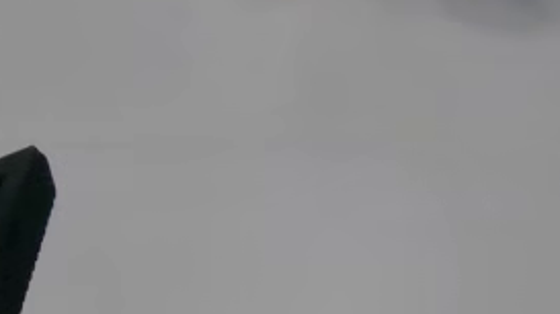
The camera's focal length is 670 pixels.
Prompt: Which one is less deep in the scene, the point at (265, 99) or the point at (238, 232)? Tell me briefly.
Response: The point at (238, 232), I think.

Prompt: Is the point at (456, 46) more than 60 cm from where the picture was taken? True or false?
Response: False.

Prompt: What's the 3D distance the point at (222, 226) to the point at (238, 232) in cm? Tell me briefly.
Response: roughly 0.8 cm

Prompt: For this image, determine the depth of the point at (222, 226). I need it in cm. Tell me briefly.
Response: Somewhere near 30.1 cm.

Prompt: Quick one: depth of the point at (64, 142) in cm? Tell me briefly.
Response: It's 33.8 cm away.

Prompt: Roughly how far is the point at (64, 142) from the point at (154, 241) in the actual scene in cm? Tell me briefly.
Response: 8.5 cm

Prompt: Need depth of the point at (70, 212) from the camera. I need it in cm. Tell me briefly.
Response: 30.1 cm.

